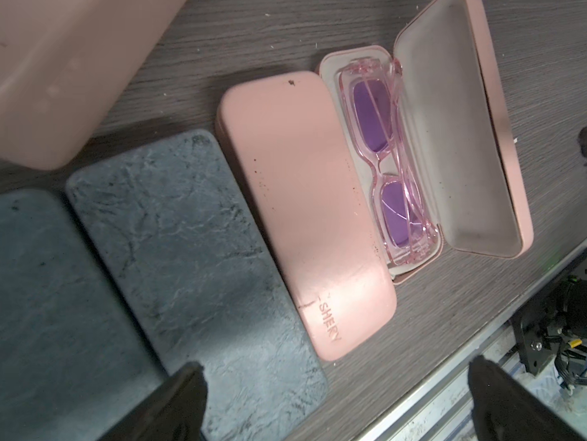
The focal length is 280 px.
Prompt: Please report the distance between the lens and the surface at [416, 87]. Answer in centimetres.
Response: Roughly 20.5 cm from the viewpoint.

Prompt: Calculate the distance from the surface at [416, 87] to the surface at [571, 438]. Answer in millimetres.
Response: Just about 210 mm.

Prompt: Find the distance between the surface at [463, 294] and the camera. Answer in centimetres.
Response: I'd say 25.1 cm.

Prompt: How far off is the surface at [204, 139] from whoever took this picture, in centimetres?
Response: About 14.4 cm from the camera.

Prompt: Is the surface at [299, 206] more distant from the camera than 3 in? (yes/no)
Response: yes

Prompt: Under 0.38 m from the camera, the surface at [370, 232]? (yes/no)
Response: yes

